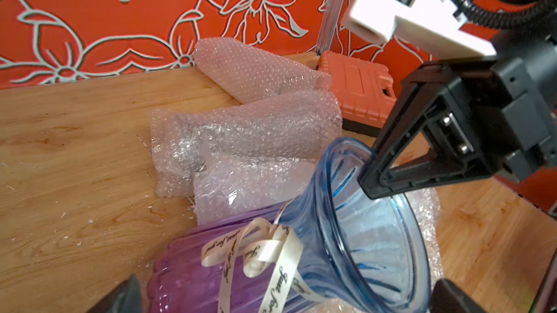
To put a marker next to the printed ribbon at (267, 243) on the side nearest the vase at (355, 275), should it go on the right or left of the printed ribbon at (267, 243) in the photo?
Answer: right
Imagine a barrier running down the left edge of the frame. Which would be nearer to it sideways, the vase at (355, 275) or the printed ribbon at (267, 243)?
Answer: the printed ribbon
